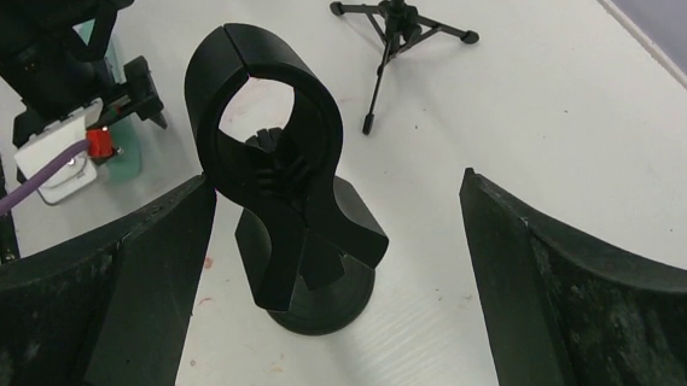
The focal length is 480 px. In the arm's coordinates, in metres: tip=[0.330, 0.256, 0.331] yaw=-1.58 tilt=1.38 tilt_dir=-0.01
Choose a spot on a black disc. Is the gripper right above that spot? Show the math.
Black disc: pixel (320, 313)
Going straight down, the gripper lands at: (338, 203)
Gap right in the image ≈ -0.023 m
Gap up in the image ≈ 0.003 m
Image right, in the arm's axes = (cos(yaw), sin(yaw)) = (cos(-1.58), sin(-1.58)) = (-0.009, -1.000)
Image up, in the arm's axes = (-sin(yaw), cos(yaw)) = (1.000, -0.009)
Move = gap right * image right + gap up * image up = -0.023 * (-0.009, -1.000) + 0.003 * (1.000, -0.009) = (0.003, 0.023) m
Goal = tip + move = (0.330, 0.256) + (0.003, 0.023) = (0.333, 0.279) m
Distance to move = sqrt(0.003^2 + 0.023^2) = 0.023 m
Lined up (within 0.02 m)? 0.023 >= 0.02, so no
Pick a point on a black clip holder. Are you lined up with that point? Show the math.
Black clip holder: pixel (298, 187)
Going straight down, the gripper lands at: (338, 203)
Gap right in the image ≈ -0.013 m
Gap up in the image ≈ 0.004 m
Image right, in the arm's axes = (cos(yaw), sin(yaw)) = (cos(-1.58), sin(-1.58)) = (-0.009, -1.000)
Image up, in the arm's axes = (-sin(yaw), cos(yaw)) = (1.000, -0.009)
Move = gap right * image right + gap up * image up = -0.013 * (-0.009, -1.000) + 0.004 * (1.000, -0.009) = (0.004, 0.013) m
Goal = tip + move = (0.330, 0.256) + (0.004, 0.013) = (0.334, 0.269) m
Distance to move = sqrt(0.004^2 + 0.013^2) = 0.014 m
Lined up (within 0.02 m)? 0.014 < 0.02, so yes
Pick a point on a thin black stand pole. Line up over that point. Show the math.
Thin black stand pole: pixel (403, 33)
Going straight down, the gripper lands at: (338, 203)
Gap right in the image ≈ 0.059 m
Gap up in the image ≈ 0.262 m
Image right, in the arm's axes = (cos(yaw), sin(yaw)) = (cos(-1.58), sin(-1.58)) = (-0.009, -1.000)
Image up, in the arm's axes = (-sin(yaw), cos(yaw)) = (1.000, -0.009)
Move = gap right * image right + gap up * image up = 0.059 * (-0.009, -1.000) + 0.262 * (1.000, -0.009) = (0.261, -0.061) m
Goal = tip + move = (0.330, 0.256) + (0.261, -0.061) = (0.591, 0.195) m
Distance to move = sqrt(0.261^2 + (-0.061)^2) = 0.268 m
Lined up to begin with (within 0.02 m)? 0.268 >= 0.02, so no
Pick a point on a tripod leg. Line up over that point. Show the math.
Tripod leg: pixel (386, 53)
Going straight down, the gripper lands at: (338, 203)
Gap right in the image ≈ 0.042 m
Gap up in the image ≈ 0.250 m
Image right, in the arm's axes = (cos(yaw), sin(yaw)) = (cos(-1.58), sin(-1.58)) = (-0.009, -1.000)
Image up, in the arm's axes = (-sin(yaw), cos(yaw)) = (1.000, -0.009)
Move = gap right * image right + gap up * image up = 0.042 * (-0.009, -1.000) + 0.250 * (1.000, -0.009) = (0.250, -0.044) m
Goal = tip + move = (0.330, 0.256) + (0.250, -0.044) = (0.580, 0.212) m
Distance to move = sqrt(0.250^2 + (-0.044)^2) = 0.254 m
Lined up to begin with (within 0.02 m)? 0.254 >= 0.02, so no
